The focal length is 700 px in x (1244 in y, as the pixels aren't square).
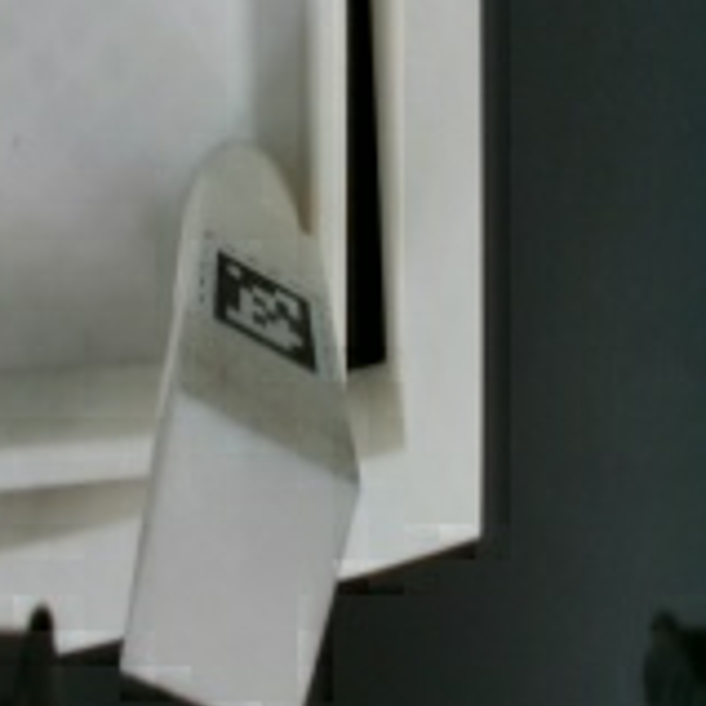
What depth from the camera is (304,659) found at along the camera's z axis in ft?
0.389

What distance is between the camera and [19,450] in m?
0.172

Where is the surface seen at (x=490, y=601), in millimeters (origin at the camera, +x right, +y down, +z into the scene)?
(46, 46, 240)

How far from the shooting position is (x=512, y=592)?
240mm

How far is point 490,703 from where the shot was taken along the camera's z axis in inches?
9.86

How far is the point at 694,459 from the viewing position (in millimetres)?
239

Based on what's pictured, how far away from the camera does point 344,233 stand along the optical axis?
0.184 m

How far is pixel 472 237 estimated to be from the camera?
0.176 m

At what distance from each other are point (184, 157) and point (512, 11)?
0.303ft

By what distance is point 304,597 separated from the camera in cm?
11.6

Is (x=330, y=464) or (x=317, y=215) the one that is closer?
(x=330, y=464)

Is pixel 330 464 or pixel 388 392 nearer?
pixel 330 464

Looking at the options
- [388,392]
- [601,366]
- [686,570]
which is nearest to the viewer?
[388,392]

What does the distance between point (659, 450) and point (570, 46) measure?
0.085 metres

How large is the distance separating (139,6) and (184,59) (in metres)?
0.013

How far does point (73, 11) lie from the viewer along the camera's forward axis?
6.78 inches

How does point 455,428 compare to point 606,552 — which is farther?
point 606,552

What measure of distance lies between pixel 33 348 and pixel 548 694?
182 mm

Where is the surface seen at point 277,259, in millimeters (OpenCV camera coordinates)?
(-16, -11, 152)

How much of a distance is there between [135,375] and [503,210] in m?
0.110

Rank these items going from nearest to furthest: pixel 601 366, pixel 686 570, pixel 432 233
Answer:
pixel 432 233
pixel 601 366
pixel 686 570

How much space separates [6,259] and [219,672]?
0.108 m

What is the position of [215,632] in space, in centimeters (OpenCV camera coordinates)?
(-2.3, 2.6, 11.4)
